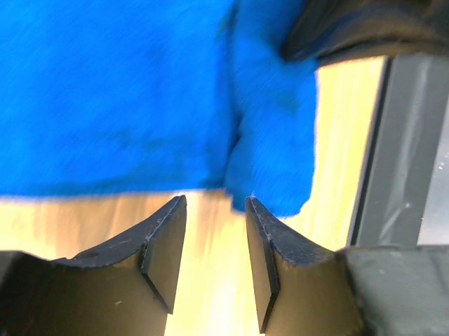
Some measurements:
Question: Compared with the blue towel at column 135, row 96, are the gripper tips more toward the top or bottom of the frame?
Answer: bottom

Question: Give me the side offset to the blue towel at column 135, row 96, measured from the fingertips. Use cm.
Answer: left 4.8 cm

